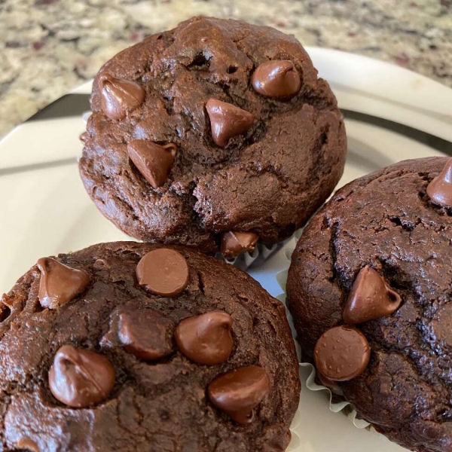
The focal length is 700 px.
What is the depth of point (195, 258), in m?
0.175
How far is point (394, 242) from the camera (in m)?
0.166
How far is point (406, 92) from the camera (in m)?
0.229
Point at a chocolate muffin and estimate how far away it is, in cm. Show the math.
Pixel: (212, 137)
Endpoints: (83, 148), (343, 128)
Size in pixels = sqrt((343 - 83)^2 + (148 - 128)^2) = 261 px
Physical size ≈ 6.7 cm
Depth = focal length * physical size / size in pixels = 700 * 6.7 / 261 = 18.0 cm
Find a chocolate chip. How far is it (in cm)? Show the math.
Pixel: (80, 377)
Endpoints: (50, 368), (112, 386)
Size in pixels = sqrt((112 - 50)^2 + (386 - 368)^2) = 65 px
Physical size ≈ 1.3 cm
Depth = focal length * physical size / size in pixels = 700 * 1.3 / 65 = 14.0 cm
